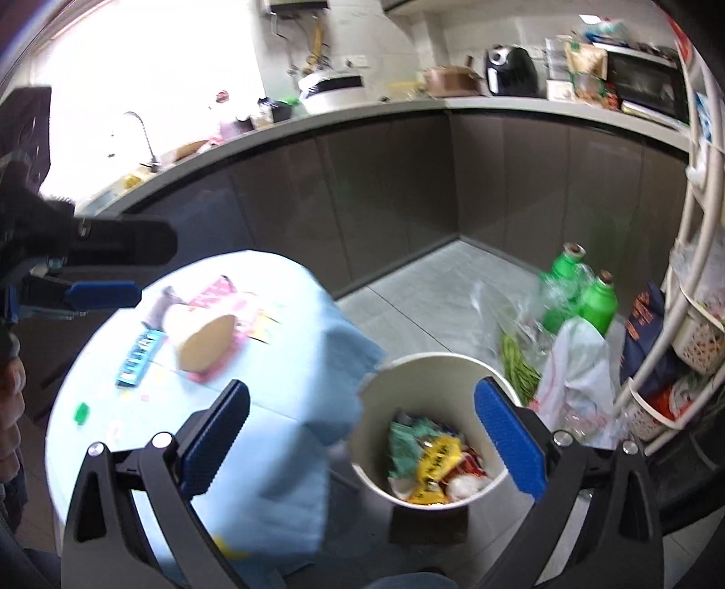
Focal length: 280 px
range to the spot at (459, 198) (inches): 53.2
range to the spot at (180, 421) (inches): 8.2
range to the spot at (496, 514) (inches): 19.1
